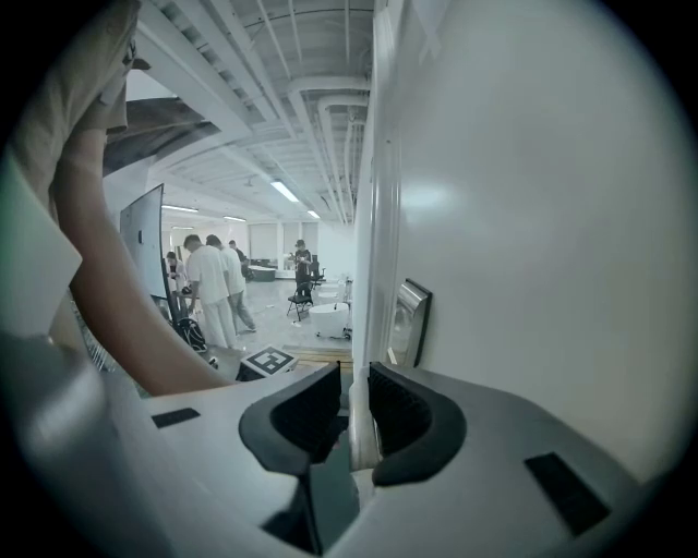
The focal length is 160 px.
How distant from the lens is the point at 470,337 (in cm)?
8.8

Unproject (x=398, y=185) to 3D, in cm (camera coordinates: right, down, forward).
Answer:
(7.7, -15.7, 24.7)

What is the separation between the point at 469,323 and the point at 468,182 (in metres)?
0.093

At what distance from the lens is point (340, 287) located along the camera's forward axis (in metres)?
3.871

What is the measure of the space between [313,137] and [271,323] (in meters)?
3.121

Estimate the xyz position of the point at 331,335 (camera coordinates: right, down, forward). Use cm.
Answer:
(-36.2, 94.8, 272.3)

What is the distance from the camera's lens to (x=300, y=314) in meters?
3.497

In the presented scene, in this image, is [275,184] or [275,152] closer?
[275,152]

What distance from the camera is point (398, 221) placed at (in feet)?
0.834

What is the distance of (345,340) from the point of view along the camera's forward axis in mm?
2631

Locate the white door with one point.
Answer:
[524, 218]

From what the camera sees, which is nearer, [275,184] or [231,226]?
[275,184]

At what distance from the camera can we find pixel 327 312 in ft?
8.541

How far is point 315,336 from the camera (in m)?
2.720

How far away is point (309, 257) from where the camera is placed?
13.074ft

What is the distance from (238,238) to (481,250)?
5137 millimetres

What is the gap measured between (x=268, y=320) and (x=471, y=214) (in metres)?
3.630

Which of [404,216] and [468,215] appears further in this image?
[404,216]
